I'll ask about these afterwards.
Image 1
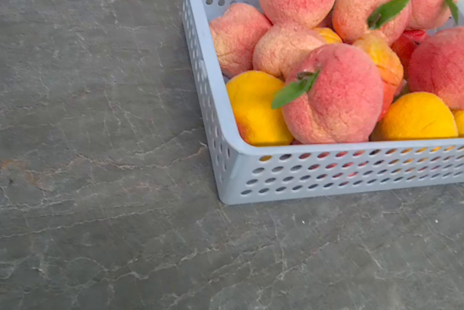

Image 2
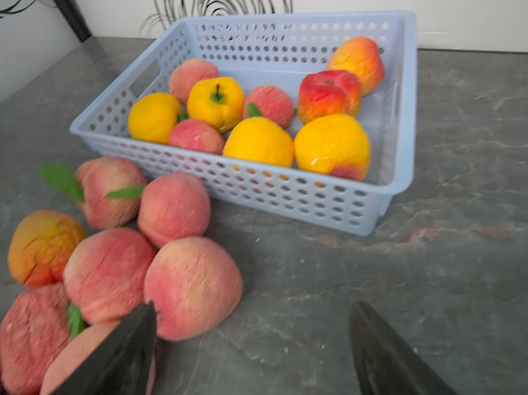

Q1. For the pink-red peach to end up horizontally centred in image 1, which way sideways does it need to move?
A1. left

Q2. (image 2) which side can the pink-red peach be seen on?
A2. left

